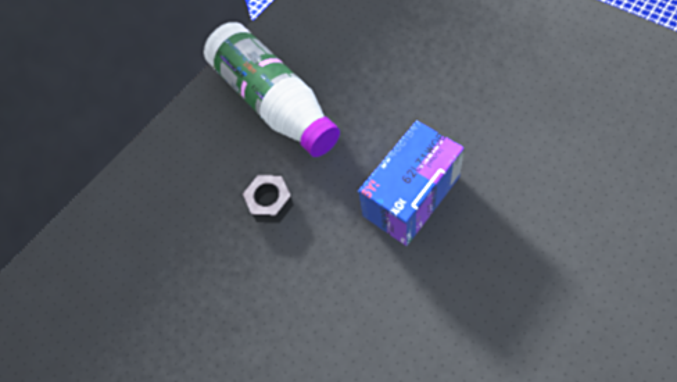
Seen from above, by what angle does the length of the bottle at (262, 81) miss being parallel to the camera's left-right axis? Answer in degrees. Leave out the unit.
50
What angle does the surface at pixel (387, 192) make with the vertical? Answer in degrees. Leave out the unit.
90
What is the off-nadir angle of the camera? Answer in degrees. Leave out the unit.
27
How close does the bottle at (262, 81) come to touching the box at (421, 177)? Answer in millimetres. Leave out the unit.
52
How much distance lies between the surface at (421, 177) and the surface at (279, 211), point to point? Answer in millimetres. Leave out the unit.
111
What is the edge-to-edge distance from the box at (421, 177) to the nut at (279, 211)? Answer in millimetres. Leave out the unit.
55
